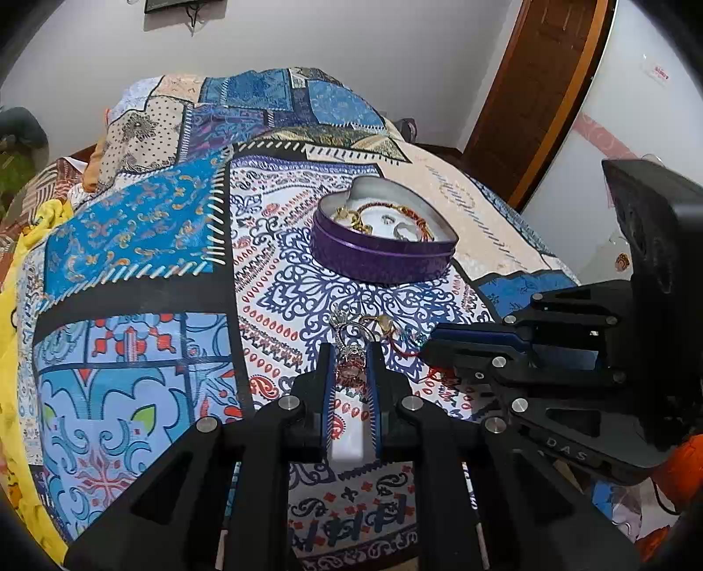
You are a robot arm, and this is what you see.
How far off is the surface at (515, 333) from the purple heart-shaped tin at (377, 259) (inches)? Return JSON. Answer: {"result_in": 3.6}
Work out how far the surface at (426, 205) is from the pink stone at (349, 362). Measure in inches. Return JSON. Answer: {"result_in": 5.4}
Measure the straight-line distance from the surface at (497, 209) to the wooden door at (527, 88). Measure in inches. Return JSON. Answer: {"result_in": 69.8}
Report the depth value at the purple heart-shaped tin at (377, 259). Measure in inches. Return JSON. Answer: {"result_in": 6.4}
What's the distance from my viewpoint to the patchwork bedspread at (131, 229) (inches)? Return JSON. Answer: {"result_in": 6.6}
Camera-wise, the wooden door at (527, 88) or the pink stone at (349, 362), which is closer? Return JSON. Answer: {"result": "pink stone"}
